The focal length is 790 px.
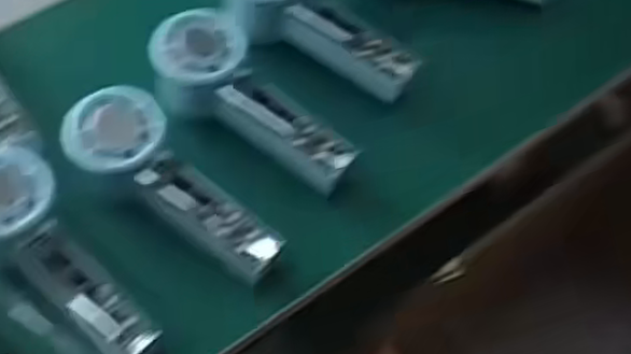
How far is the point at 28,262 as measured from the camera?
45.4 cm

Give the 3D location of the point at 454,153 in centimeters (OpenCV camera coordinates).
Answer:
(11.5, -2.0, 66.2)

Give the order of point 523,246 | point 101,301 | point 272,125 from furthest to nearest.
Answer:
1. point 523,246
2. point 272,125
3. point 101,301

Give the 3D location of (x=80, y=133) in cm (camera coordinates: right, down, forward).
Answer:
(-14.3, -2.6, 47.6)

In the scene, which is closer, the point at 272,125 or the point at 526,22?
the point at 272,125

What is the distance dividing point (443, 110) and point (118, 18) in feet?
0.920

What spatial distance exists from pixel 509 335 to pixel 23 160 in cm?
65.2

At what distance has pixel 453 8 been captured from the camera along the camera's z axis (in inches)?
26.47

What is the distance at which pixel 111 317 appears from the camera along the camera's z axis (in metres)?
0.444

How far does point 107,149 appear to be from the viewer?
0.480 metres

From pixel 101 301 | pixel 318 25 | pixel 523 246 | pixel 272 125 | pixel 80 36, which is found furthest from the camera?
pixel 523 246

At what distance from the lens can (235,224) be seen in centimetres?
48.2

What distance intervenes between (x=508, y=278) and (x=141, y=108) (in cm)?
57.7

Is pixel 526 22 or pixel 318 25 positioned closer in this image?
pixel 318 25

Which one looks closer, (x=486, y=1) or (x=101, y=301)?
(x=101, y=301)

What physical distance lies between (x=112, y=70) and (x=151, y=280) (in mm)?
213

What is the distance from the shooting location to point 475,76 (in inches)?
25.77

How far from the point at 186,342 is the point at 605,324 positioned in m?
0.522

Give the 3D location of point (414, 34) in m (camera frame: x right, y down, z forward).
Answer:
(0.085, -0.123, 0.688)

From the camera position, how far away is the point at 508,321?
3.087 feet

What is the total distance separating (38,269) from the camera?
0.453m

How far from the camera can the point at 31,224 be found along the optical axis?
1.477ft

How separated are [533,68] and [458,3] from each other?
91 mm
